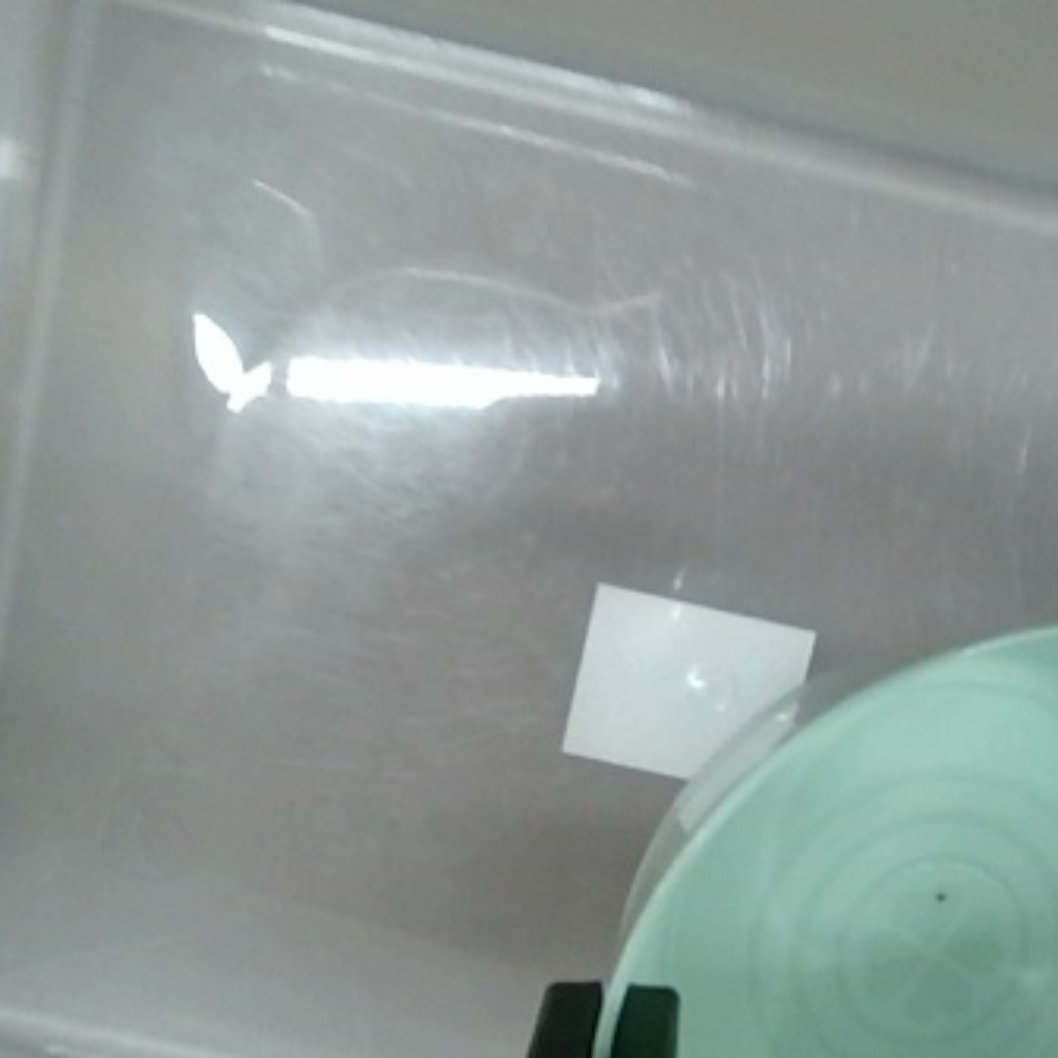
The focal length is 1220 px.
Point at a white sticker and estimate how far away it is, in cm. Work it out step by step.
Location: (678, 675)
Edge pixels: (669, 776), (707, 608)
Apparent span = √((707 - 669)² + (776 - 608)²) = 172 px
Real span ≈ 3.6 cm
Distance = focal length · real span / apparent span = 1220 · 3.6 / 172 = 25.5 cm
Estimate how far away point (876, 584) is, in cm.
24.5
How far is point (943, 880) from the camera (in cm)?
20.1
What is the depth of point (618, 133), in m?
0.229
